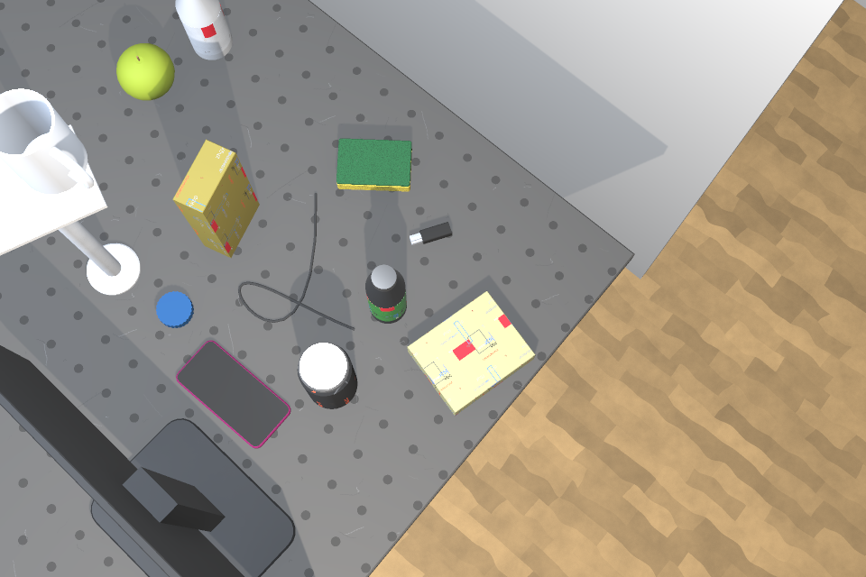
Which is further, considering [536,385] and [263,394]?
[536,385]

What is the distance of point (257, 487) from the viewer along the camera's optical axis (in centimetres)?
138.4

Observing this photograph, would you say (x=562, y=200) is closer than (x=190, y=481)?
No

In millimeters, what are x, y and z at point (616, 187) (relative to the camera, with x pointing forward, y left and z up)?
(2079, -345, 189)

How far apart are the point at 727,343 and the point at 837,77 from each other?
26.88 inches

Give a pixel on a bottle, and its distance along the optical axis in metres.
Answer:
[386,294], 1.329 metres

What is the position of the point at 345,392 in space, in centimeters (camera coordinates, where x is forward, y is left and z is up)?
(133.9, 10.7, -12.6)

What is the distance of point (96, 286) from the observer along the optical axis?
1449 millimetres

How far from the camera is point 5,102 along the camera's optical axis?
3.538 ft

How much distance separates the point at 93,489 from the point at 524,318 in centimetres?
64.2

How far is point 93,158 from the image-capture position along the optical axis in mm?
1502

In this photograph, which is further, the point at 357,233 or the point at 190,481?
the point at 357,233

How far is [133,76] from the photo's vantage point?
4.794ft

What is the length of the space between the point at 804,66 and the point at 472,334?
57.95 inches

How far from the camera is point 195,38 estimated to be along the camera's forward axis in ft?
4.855

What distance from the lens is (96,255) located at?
1364 mm

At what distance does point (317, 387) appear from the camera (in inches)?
50.79

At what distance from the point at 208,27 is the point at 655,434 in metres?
1.311
